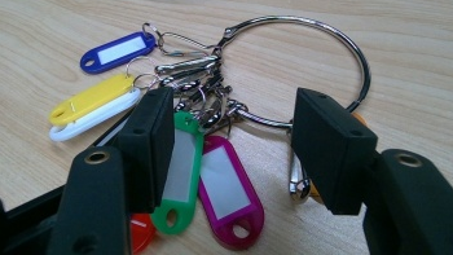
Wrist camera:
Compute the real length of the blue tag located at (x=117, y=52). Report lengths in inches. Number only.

1.9

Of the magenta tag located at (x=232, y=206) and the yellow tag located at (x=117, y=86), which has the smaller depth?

magenta tag

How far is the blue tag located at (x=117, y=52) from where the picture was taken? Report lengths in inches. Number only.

6.7

